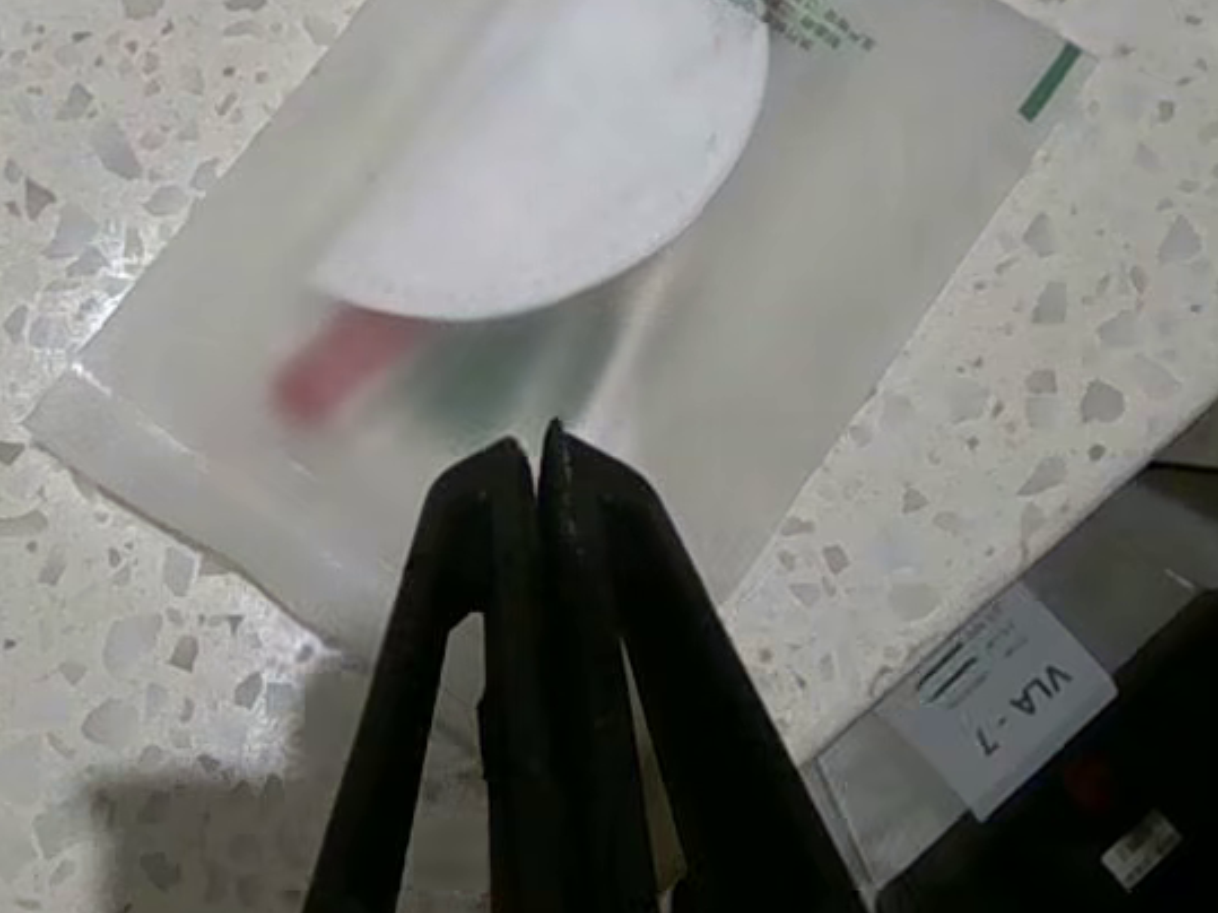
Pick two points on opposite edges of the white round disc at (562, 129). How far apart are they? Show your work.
Physical span ≈ 3.0 cm
Edge pixels: (464, 62), (693, 220)
Apparent span = √((693 − 464)² + (220 − 62)²) = 278 px
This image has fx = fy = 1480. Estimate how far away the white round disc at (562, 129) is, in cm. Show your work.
Distance from the camera = focal length × physical span ÷ apparent span = 1480 × 3.0 ÷ 278 = 16.0 cm
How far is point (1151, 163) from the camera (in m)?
0.158
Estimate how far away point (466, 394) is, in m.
0.154
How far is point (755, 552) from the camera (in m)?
0.152
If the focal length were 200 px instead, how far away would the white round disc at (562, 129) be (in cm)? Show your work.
Distance from the camera = focal length × physical span ÷ apparent span = 200 × 3.0 ÷ 278 = 2.2 cm
